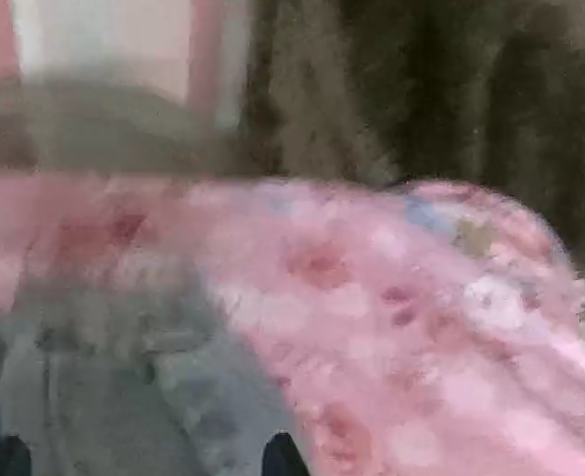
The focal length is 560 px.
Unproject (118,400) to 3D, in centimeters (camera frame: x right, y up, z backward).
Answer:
(-6.3, -6.1, -19.5)

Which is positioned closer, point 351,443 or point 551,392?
point 351,443

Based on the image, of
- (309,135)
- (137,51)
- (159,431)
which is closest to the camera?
(159,431)

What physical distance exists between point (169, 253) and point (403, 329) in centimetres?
13.1

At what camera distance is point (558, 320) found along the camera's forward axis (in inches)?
12.51

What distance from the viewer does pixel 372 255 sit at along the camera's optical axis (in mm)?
317

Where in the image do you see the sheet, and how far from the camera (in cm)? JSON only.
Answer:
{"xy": [416, 357], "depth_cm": 27.8}

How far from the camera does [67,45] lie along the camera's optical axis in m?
0.715

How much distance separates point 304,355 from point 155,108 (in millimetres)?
564

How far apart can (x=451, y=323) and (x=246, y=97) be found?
0.615m

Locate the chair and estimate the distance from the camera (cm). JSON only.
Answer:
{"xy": [462, 19], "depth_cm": 30.4}

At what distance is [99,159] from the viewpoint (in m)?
0.665

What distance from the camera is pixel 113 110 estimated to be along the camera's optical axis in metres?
0.725

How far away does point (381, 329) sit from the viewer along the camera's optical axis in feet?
0.934

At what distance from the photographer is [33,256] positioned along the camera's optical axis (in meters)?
0.279

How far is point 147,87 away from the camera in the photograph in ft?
2.612

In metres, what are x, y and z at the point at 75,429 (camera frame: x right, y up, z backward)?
(-0.075, -0.068, -0.178)

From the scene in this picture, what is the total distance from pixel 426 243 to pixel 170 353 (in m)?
0.179

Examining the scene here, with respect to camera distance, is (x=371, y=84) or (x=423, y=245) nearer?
(x=423, y=245)
